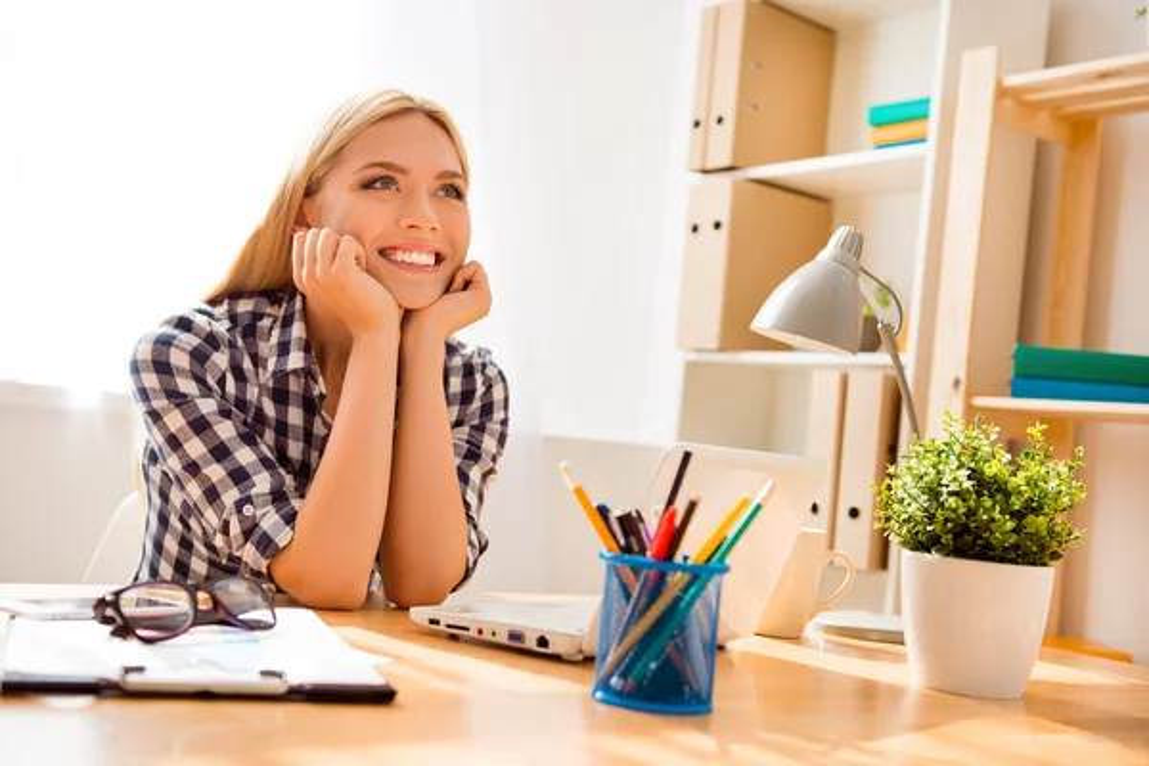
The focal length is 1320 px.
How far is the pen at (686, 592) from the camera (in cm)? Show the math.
Opposite edges: (770, 480), (608, 680)
True span parallel to the image plane ≈ 17.5 cm
Span in the image = √((770 - 608)² + (680 - 480)²) = 257 px
Depth = focal length · true span / span in the image = 1320 · 17.5 / 257 = 89.9 cm
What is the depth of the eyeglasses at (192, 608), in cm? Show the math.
Opposite edges: (95, 619), (273, 598)
True span parallel to the image plane ≈ 13.2 cm
Span in the image = √((273 - 95)² + (619 - 598)²) = 179 px
Depth = focal length · true span / span in the image = 1320 · 13.2 / 179 = 97.3 cm
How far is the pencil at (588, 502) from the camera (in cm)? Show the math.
Opposite edges: (561, 462), (615, 553)
True span parallel to the image plane ≈ 7.6 cm
Span in the image = √((615 - 561)² + (553 - 462)²) = 106 px
Depth = focal length · true span / span in the image = 1320 · 7.6 / 106 = 94.6 cm
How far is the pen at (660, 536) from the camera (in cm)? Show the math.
Opposite edges: (674, 506), (655, 559)
True span parallel to the image plane ≈ 3.9 cm
Span in the image = √((674 - 655)² + (559 - 506)²) = 56 px
Depth = focal length · true span / span in the image = 1320 · 3.9 / 56 = 91.9 cm
